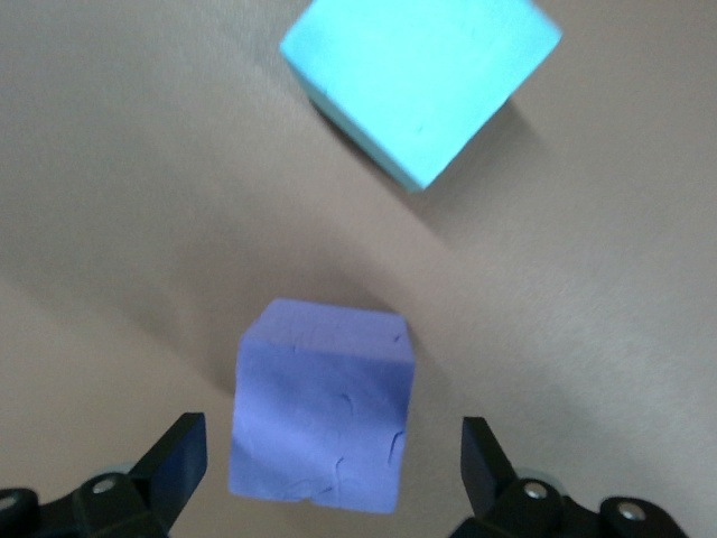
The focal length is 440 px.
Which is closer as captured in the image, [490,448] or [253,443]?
[490,448]

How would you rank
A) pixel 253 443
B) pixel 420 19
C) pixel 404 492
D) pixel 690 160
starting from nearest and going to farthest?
1. pixel 420 19
2. pixel 253 443
3. pixel 690 160
4. pixel 404 492

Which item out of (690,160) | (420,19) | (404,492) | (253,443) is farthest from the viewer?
(404,492)

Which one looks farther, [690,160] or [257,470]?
[690,160]

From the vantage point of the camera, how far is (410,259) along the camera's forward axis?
0.636ft

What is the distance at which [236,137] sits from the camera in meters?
0.187

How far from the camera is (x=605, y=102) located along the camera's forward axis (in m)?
0.180

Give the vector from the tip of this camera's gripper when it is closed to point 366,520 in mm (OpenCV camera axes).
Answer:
(13, 62, 54)

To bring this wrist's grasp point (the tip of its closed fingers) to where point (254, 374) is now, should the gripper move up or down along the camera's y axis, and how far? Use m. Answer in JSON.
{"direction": "up", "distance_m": 0.029}

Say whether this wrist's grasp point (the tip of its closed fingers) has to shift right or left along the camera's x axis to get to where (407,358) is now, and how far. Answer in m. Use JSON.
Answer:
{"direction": "right", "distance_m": 0.026}

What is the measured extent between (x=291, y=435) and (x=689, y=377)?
0.183 metres

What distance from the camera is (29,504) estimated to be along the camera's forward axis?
98 mm

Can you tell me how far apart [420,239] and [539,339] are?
72 millimetres

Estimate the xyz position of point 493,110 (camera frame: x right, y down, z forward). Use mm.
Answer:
(38, -48, 126)

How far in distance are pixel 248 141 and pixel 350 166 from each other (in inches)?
1.79

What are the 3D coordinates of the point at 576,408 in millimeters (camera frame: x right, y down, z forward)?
(101, 64, 204)

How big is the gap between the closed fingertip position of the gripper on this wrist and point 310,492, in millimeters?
21

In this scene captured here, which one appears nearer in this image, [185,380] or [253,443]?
[253,443]

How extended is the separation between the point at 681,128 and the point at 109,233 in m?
0.253

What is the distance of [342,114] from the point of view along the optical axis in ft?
0.446

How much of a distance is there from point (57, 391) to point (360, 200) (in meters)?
0.175

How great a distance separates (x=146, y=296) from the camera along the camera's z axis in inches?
7.92

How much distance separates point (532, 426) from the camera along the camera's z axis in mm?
206

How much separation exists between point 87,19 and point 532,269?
8.60 inches

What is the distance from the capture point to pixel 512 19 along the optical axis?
0.399 feet

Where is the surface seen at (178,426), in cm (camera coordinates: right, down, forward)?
(-5.9, 4.9, 13.8)

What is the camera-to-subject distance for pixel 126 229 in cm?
19.6
